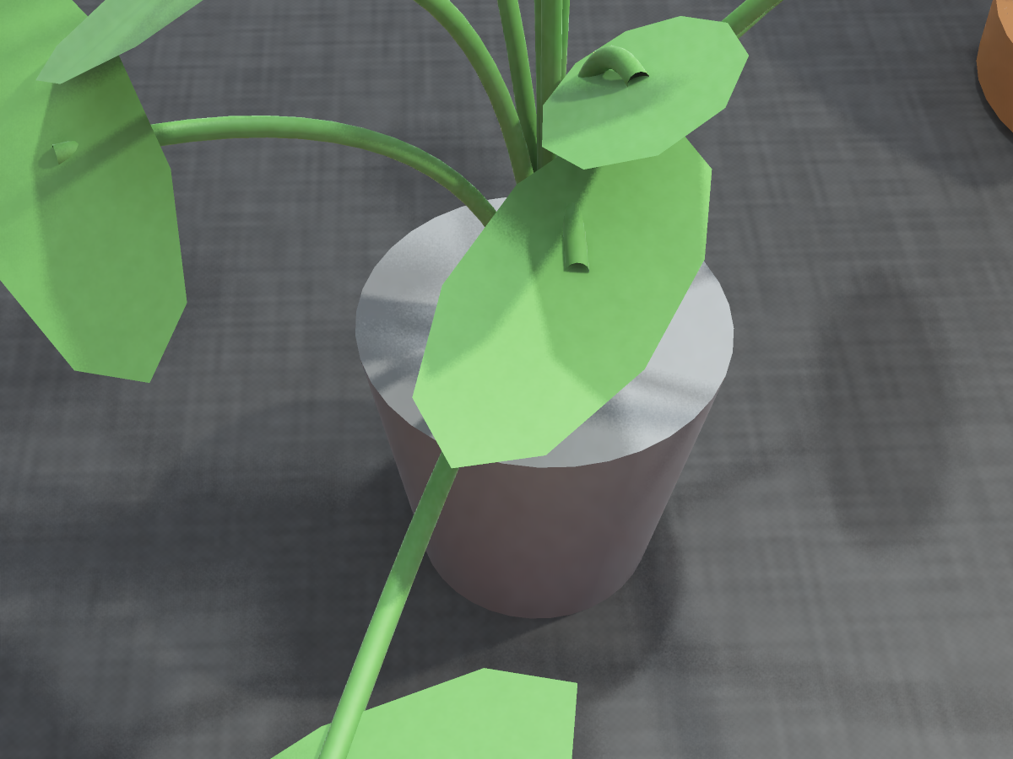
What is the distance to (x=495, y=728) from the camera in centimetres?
21.5

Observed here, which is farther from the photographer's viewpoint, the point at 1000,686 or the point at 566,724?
the point at 1000,686

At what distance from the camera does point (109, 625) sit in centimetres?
38.0

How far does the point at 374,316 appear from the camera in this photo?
1.133 feet

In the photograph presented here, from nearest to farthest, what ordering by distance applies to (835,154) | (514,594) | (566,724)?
(566,724) → (514,594) → (835,154)

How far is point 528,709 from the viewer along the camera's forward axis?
21.7 cm

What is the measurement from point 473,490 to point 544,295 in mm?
100

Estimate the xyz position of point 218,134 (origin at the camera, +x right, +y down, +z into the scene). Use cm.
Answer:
(-5.1, -4.4, 26.7)

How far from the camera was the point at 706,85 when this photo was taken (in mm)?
226

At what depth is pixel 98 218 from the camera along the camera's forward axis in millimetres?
251

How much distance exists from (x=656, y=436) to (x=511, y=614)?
8.3 centimetres

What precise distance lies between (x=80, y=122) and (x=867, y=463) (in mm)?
247

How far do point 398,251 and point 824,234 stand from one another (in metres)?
0.178

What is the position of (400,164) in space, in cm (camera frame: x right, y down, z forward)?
(-3.6, -7.2, 50.2)

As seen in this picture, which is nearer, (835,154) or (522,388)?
(522,388)

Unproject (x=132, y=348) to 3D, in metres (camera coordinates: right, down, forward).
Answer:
(-0.060, -0.005, 0.240)

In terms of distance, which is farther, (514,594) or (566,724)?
(514,594)

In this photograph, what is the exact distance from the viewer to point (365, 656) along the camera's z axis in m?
0.225

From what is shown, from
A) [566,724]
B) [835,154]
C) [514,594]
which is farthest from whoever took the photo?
[835,154]

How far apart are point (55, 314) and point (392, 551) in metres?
0.166

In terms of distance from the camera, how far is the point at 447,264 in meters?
0.357

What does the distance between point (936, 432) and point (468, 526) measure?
0.506 ft

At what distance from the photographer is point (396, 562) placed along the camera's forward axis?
239mm
